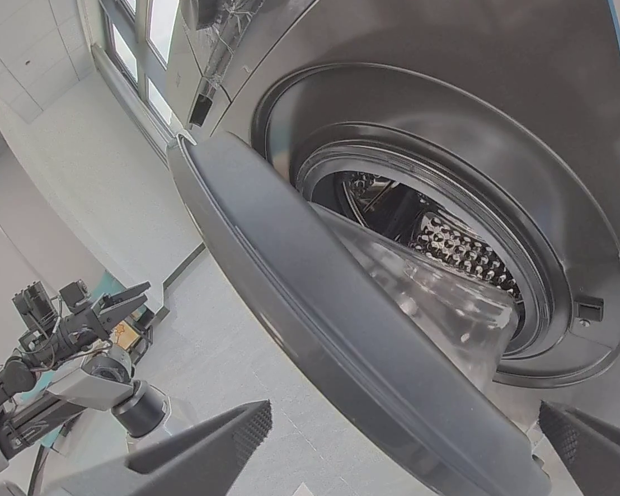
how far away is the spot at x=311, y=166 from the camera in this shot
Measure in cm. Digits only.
28.5
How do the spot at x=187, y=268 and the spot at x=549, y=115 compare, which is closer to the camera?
spot at x=549, y=115
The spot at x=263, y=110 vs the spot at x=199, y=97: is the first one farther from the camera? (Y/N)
N
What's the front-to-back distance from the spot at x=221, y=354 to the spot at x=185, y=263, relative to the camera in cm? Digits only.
207.1
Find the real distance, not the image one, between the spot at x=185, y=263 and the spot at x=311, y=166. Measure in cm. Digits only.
369.6
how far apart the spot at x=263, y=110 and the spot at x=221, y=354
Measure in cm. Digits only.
153.7
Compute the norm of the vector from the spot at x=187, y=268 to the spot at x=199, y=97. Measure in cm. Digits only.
377.1
